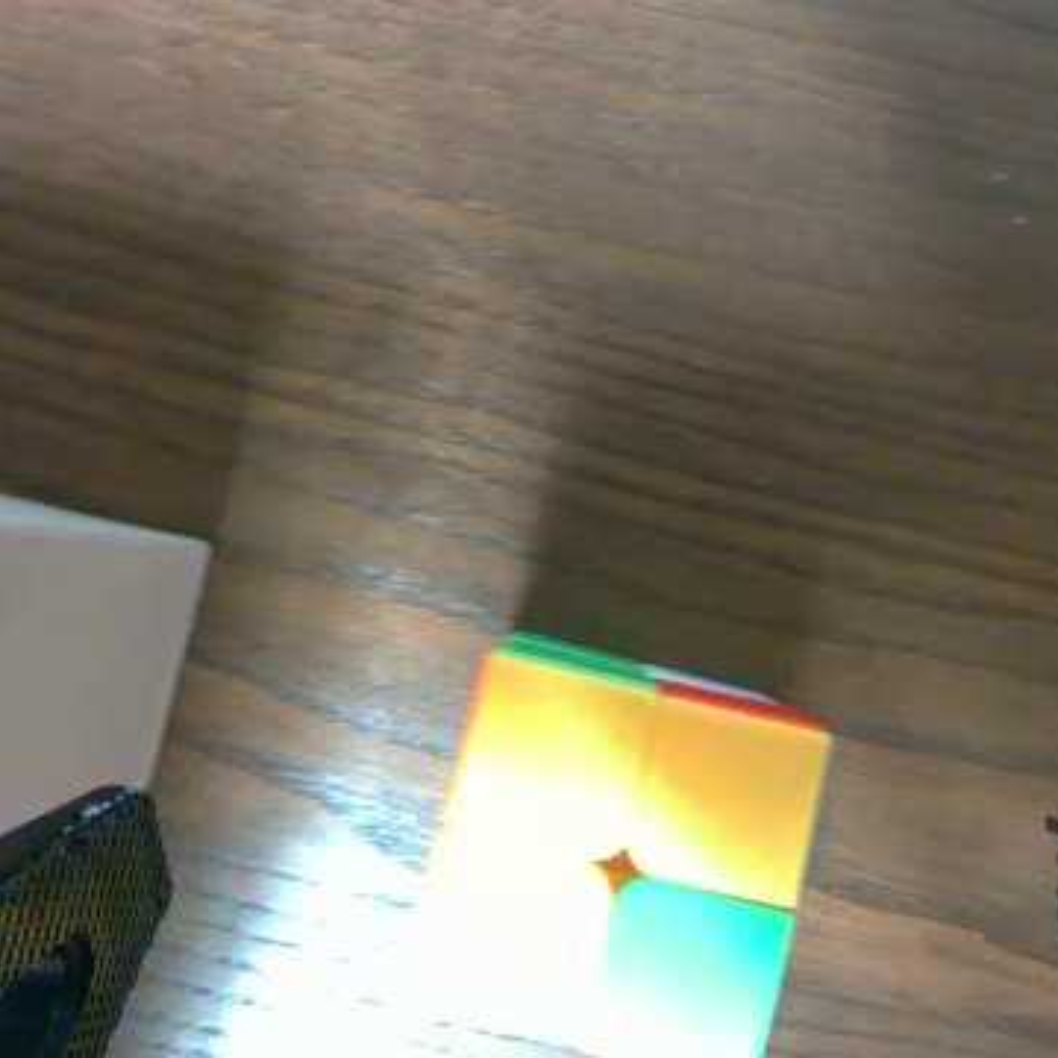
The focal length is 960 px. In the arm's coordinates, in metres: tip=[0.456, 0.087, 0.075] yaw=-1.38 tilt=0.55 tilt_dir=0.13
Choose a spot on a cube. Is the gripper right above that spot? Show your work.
Cube: at (639, 839)
Where the gripper would land: (590, 812)
Error right in the image ≈ 0.006 m
Error up in the image ≈ -0.003 m
Image right, in the arm's axes = (cos(yaw), sin(yaw)) = (cos(-1.38), sin(-1.38)) = (0.190, -0.982)
Image up, in the arm's axes = (-sin(yaw), cos(yaw)) = (0.982, 0.190)
Move = error right · image right + error up · image up = 0.006 · (0.190, -0.982) + (-0.003) · (0.982, 0.190) = (-0.002, -0.006) m
Target = tip + move = (0.456, 0.087) + (-0.002, -0.006) = (0.454, 0.081) m
Distance to move = √((-0.002)² + (-0.006)²) = 0.006 m
Lined up (within 0.02 m)? 0.006 < 0.02, so yes
